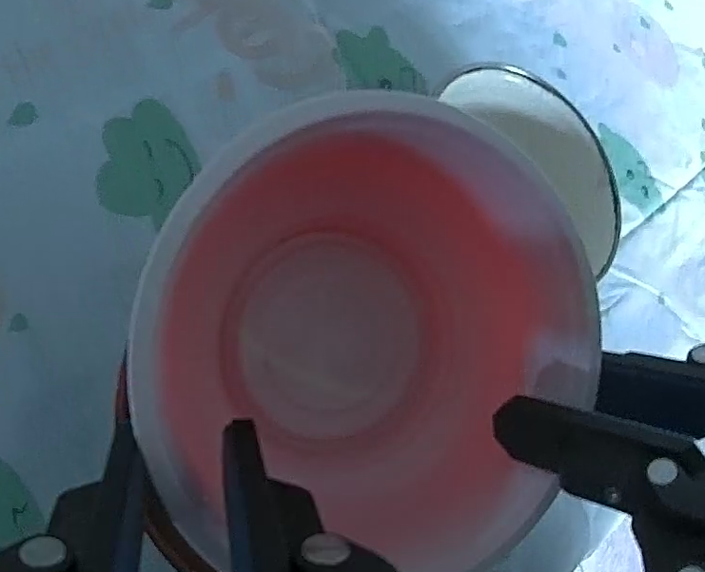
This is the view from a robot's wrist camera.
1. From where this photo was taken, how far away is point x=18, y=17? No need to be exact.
22 cm
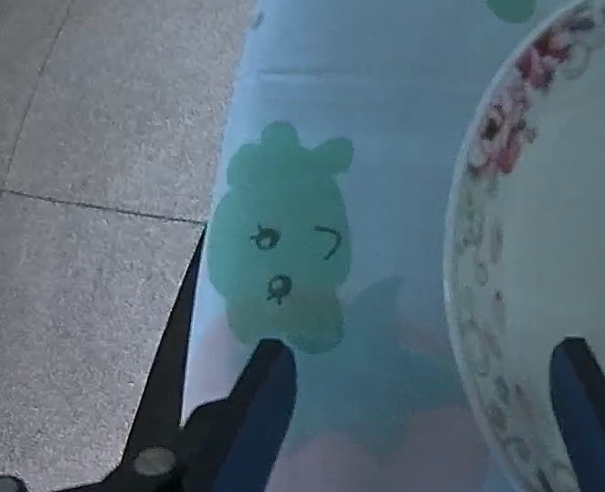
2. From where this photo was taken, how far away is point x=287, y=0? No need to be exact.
18 cm
